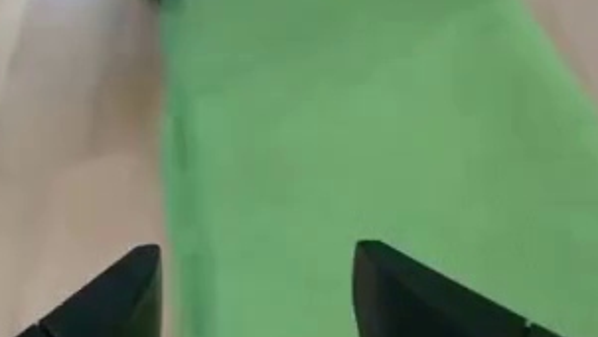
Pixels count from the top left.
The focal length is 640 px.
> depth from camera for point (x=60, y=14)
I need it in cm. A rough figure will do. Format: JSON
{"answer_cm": 36}
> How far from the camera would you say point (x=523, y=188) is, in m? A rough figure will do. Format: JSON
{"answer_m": 0.22}
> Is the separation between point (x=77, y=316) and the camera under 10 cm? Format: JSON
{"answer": true}
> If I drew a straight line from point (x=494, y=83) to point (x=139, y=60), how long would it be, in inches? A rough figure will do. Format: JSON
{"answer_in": 7}
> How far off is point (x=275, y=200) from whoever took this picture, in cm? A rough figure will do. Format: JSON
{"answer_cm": 24}
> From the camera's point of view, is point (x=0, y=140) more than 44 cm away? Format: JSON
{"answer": false}
